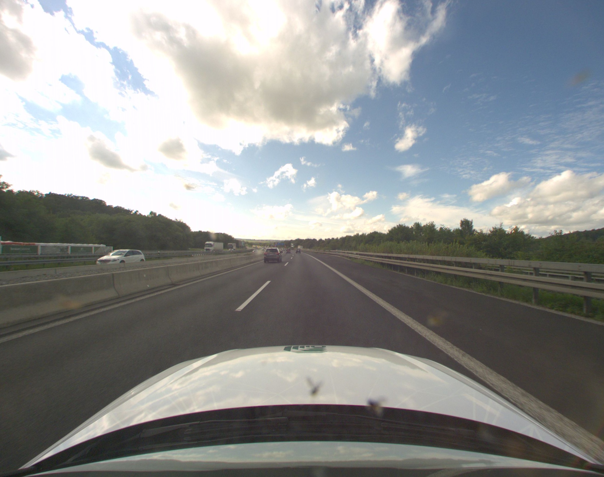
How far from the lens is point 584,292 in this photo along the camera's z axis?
5.81 metres

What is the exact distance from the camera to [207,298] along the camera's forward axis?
8.23m

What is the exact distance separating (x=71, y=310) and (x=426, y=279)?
13910 millimetres

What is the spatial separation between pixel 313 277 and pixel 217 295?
587 cm

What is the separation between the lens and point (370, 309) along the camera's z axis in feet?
20.8

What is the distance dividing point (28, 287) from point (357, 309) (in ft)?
25.6

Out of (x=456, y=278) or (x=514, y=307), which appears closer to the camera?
(x=514, y=307)

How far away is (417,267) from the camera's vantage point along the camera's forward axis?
14496 millimetres

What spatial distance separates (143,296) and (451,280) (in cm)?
1242

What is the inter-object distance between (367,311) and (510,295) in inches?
229

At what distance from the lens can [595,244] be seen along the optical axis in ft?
72.4

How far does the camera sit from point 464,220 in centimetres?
7207

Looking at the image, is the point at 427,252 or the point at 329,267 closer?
the point at 427,252

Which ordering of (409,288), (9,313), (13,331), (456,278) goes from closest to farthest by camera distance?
1. (13,331)
2. (9,313)
3. (409,288)
4. (456,278)

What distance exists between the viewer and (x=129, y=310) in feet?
21.6

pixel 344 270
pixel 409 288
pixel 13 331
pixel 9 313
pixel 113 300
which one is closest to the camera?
pixel 13 331

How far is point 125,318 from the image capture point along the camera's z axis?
5.82 metres

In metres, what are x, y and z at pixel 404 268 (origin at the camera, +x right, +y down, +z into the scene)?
(6.87, 1.99, 17.31)

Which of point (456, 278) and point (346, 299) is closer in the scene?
point (346, 299)

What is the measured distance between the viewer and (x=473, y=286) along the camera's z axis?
9947 millimetres

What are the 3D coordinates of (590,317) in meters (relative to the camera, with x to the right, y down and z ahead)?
(6.55, 1.77, 5.82)

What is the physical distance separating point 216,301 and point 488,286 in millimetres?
9545

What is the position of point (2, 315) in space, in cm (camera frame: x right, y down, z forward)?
(-627, 159, 534)
